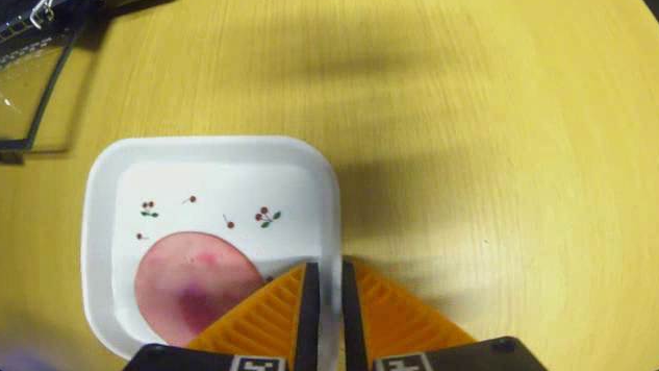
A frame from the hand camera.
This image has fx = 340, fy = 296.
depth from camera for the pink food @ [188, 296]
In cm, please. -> 16.7 centimetres
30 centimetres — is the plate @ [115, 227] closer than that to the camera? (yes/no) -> yes
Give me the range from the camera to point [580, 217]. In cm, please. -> 15.8 centimetres
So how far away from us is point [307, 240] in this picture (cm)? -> 17.0 centimetres
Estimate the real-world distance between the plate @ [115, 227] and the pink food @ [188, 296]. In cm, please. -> 6.8 centimetres
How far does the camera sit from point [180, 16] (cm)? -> 20.4 centimetres
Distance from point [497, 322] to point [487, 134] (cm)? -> 12.0 centimetres
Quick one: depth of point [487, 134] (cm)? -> 17.3 centimetres
